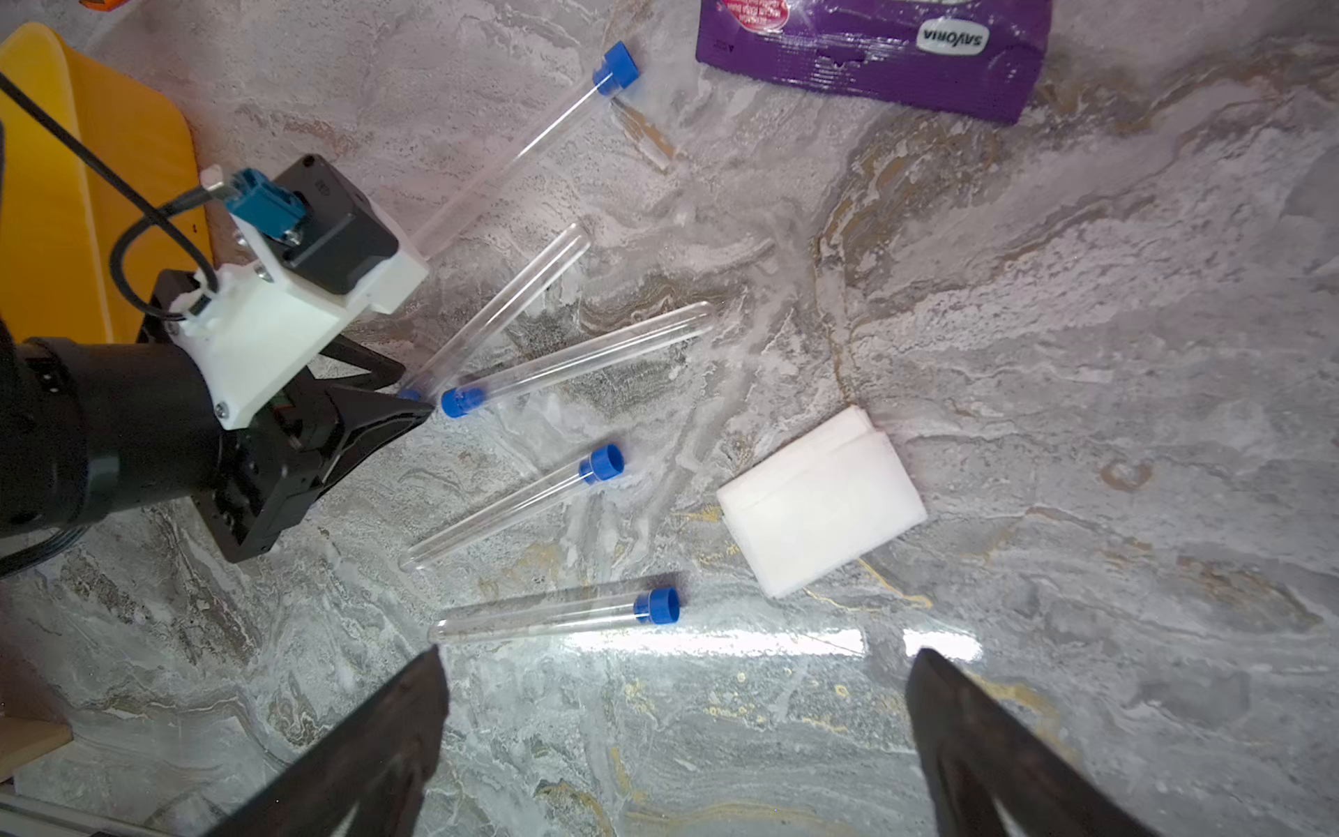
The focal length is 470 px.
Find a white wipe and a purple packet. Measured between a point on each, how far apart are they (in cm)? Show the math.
White wipe: pixel (817, 499), depth ≈ 20.4 cm
Purple packet: pixel (878, 58), depth ≈ 18.5 cm
Offset across the image ≈ 16.6 cm
Depth offset = 20.4 - 18.5 = 1.9 cm
Straight-line distance = √(offset across the image² + depth offset²) = √(16.6² + 1.9²) = 16.7 cm
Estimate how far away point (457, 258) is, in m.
0.27
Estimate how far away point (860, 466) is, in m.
0.20
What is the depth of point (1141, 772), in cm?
17.8
